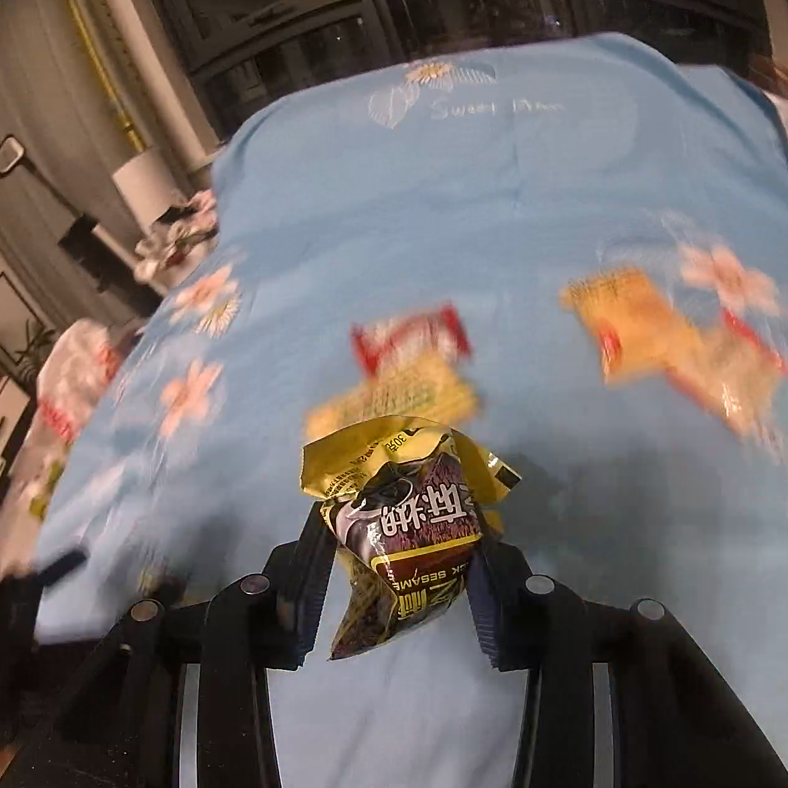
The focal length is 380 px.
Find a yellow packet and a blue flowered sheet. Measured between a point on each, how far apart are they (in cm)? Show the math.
Yellow packet: pixel (424, 388), depth ~ 23.5 cm
Blue flowered sheet: pixel (486, 180), depth ~ 40.7 cm
Offset across the image ~ 29.2 cm
Depth offset = 40.7 - 23.5 = 17.2 cm
Straight-line distance = sqrt(offset across the image**2 + depth offset**2) = sqrt(29.2**2 + 17.2**2) = 33.9 cm
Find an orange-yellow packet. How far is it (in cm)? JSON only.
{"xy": [635, 326], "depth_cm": 20.6}
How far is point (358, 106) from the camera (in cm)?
42.3
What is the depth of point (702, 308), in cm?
22.5
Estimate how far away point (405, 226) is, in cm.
39.5
